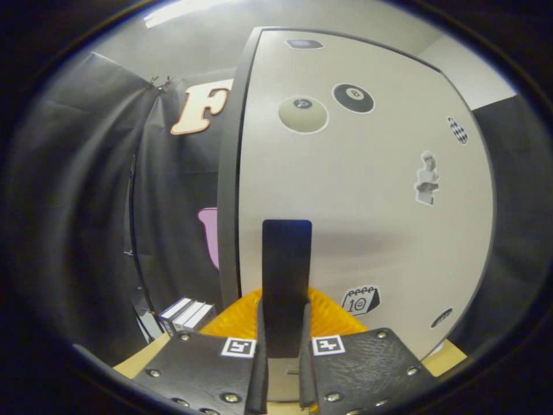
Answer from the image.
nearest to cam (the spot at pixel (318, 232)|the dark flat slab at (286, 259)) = The dark flat slab at (286, 259)
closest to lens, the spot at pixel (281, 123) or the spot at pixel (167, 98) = The spot at pixel (281, 123)
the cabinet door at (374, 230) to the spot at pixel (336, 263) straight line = 41mm
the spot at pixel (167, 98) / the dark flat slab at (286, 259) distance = 920mm
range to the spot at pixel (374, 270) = 130mm
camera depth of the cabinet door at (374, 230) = 131mm
